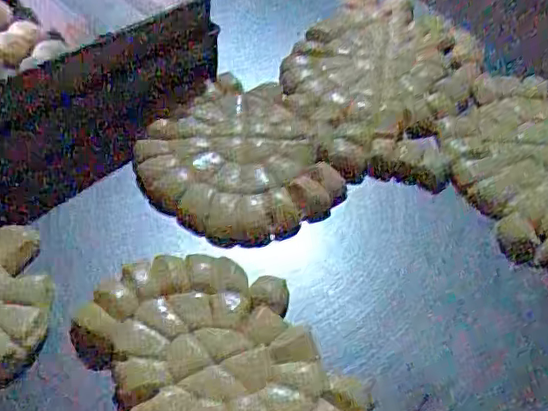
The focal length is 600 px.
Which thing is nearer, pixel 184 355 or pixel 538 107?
pixel 184 355

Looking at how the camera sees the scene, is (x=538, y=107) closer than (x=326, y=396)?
No

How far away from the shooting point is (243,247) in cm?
58.9

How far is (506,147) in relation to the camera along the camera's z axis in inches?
26.91

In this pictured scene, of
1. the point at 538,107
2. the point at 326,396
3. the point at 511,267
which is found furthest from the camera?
the point at 538,107

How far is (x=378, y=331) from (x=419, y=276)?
8.2 cm

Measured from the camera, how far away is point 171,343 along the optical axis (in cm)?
50.7

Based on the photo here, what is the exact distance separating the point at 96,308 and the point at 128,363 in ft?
0.207

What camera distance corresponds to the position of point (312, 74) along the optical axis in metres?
0.758

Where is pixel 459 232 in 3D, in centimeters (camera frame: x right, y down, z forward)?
(19.3, 2.8, 63.8)

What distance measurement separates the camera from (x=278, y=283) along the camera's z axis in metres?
0.558

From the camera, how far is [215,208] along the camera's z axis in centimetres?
61.9

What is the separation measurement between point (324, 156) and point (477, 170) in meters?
0.171

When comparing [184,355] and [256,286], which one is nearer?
[184,355]

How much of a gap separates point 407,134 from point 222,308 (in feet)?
1.020

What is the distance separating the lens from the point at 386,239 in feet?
2.023

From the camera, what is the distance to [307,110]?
0.698 meters

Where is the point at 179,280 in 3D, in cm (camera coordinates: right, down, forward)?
(-8.7, 6.9, 54.5)

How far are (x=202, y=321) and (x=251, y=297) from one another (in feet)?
0.164

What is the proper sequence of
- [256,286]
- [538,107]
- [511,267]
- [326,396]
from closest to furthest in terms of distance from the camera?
[326,396] < [256,286] < [511,267] < [538,107]

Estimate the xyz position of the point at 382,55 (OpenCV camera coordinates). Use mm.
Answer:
(140, -194, 792)

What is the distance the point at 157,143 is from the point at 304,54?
0.848ft

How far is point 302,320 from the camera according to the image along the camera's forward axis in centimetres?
53.8
